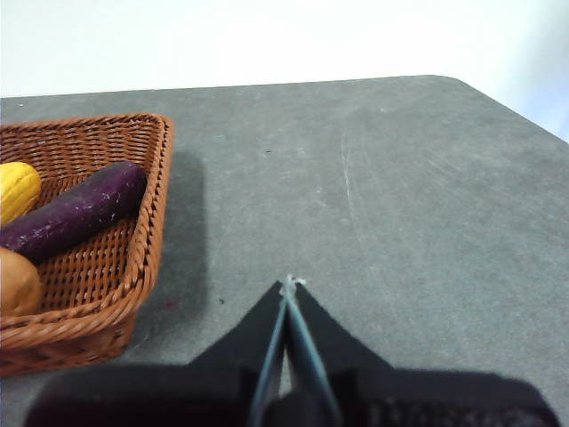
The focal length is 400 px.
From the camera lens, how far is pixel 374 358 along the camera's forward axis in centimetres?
8.3

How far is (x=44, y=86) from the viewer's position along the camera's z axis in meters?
0.658

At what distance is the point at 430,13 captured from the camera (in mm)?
686

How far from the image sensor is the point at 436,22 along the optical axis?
0.697 metres

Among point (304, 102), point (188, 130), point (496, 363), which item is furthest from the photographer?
point (304, 102)

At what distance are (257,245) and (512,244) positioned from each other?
0.709 ft

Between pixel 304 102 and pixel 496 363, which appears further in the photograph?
pixel 304 102

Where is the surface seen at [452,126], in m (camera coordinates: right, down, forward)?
(0.221, -0.117, 0.552)

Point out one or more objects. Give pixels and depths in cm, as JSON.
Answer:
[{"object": "eggplant", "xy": [76, 214], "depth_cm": 30.0}]

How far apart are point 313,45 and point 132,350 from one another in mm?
587

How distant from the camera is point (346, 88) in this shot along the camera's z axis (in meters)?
0.701

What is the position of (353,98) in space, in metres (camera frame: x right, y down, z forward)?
(0.101, -0.186, 0.654)

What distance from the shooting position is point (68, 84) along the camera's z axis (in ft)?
2.172

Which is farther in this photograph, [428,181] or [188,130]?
[188,130]

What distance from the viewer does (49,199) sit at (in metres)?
0.377

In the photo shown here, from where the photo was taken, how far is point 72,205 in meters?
0.303

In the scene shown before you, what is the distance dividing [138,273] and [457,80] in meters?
0.708

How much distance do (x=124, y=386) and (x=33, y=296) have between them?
0.232 m
